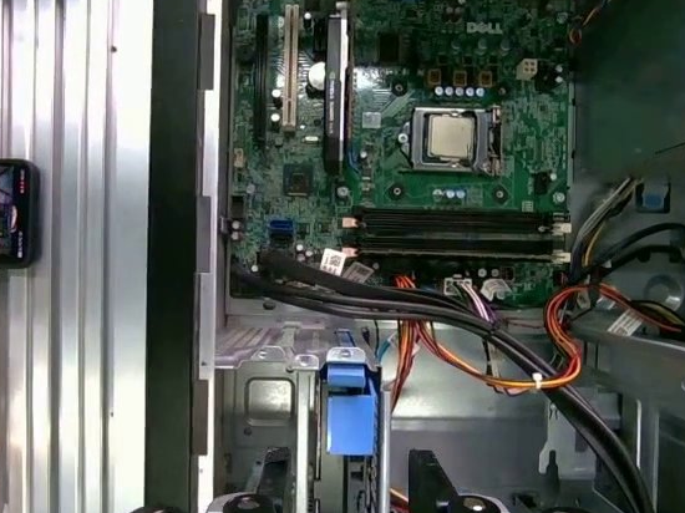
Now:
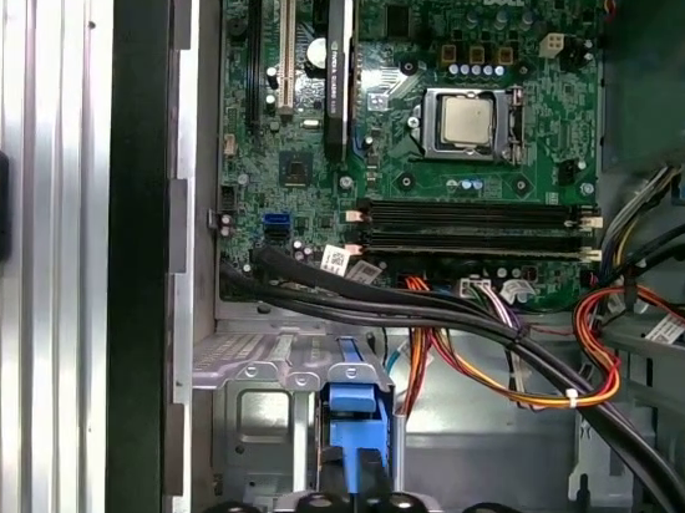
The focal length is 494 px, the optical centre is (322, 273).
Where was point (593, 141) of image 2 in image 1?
[564, 154]
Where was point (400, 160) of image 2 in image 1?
[391, 171]
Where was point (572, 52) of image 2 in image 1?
[545, 75]
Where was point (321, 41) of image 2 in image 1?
[321, 65]
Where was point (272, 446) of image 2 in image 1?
[276, 429]
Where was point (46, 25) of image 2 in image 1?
[73, 50]
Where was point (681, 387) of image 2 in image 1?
[633, 372]
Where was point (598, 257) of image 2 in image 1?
[567, 258]
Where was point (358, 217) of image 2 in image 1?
[353, 223]
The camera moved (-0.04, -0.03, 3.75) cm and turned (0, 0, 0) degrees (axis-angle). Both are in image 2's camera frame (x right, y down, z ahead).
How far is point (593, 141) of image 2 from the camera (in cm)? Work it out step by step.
In image 1: (564, 154)
Lens distortion: small
Without the rotation = (564, 154) rotated by (0, 0, 0) degrees = (564, 154)
Parallax in x = 564 - 593 = -29 px
Pixels from centre = 564 - 322 = 242 px
Depth = (focal length * move right - pixels from centre * move ahead) / parallax = (494 * (-0.04) - 242 * 3.75) / (-29) = (-19.76 - 907.5) / (-29) = -927.26 / (-29) = 32.0 cm
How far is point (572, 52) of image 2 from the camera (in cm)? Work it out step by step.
In image 1: (545, 75)
Lens distortion: small
Without the rotation = (545, 75) rotated by (0, 0, 0) degrees = (545, 75)
Parallax in x = 545 - 572 = -27 px
Pixels from centre = 545 - 322 = 223 px
Depth = (focal length * move right - pixels from centre * move ahead) / parallax = (494 * (-0.04) - 223 * 3.75) / (-27) = (-19.76 - 836.25) / (-27) = -856.01 / (-27) = 31.7 cm
